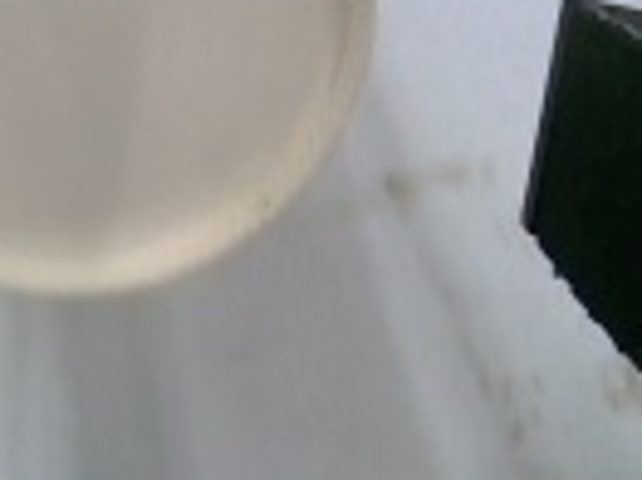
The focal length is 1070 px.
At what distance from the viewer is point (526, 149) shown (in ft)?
1.022

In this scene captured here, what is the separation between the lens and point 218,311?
267 millimetres

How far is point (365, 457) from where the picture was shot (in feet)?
0.817

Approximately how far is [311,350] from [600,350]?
6.6cm

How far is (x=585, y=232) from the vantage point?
0.109 meters

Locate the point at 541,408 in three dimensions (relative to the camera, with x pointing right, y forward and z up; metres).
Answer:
(0.046, 0.263, -0.037)

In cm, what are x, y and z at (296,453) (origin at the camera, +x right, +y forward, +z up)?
(-0.7, 24.7, -4.7)

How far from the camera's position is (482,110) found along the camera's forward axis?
0.318 meters

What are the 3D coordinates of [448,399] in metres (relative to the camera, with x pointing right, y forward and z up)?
(0.027, 0.261, -0.035)

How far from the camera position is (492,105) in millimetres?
321

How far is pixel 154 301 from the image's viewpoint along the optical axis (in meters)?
0.266

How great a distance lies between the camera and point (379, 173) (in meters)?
0.299

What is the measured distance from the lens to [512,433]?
10.14 inches

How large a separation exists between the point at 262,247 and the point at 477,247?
0.054 m

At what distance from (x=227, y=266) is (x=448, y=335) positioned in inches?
2.14
